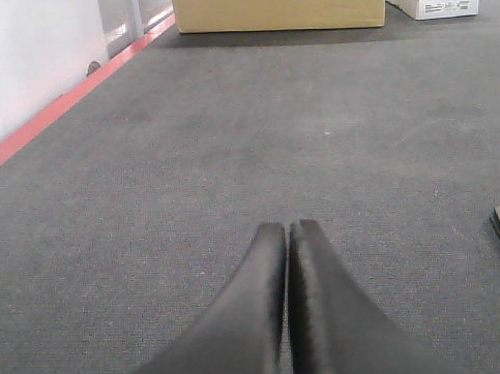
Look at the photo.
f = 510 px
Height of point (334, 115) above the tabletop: 0.0 centimeters
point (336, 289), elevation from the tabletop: 18.8 centimeters
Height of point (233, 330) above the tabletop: 19.2 centimeters
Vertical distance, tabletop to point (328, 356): 19.4 centimeters
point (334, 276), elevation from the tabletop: 18.6 centimeters
